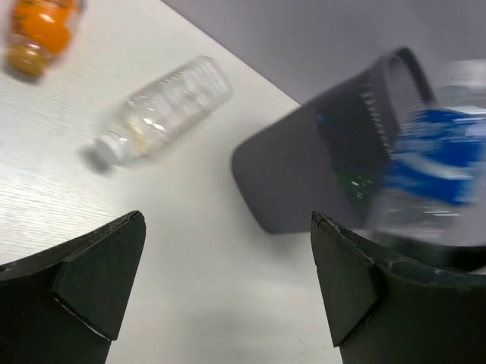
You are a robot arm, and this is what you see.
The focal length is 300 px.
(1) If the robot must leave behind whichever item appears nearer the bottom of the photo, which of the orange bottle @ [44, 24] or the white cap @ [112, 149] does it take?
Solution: the orange bottle
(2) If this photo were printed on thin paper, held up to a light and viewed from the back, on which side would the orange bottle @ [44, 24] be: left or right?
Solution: right
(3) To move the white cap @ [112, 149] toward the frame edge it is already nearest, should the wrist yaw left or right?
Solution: right
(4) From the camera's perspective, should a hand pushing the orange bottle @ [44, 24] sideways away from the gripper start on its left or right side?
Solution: right
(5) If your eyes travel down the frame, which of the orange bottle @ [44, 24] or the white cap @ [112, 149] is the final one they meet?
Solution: the white cap
